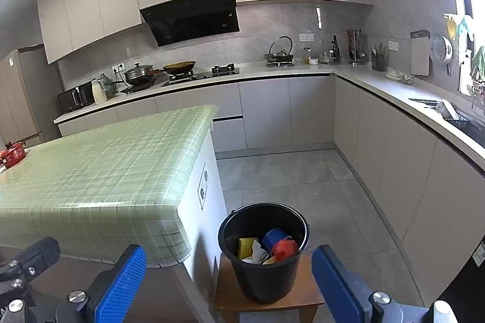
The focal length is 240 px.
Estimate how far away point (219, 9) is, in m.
1.830
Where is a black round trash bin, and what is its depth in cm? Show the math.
Position in the image: (263, 284)
Opposite edges: (232, 267), (309, 228)
Size in pixels = √((309 - 232)² + (267 - 228)²) = 86 px
Actual size ≈ 22.0 cm
Depth = focal length · actual size / size in pixels = 240 · 22.0 / 86 = 61.4 cm
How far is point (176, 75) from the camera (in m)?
2.183
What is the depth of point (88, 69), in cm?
236.0
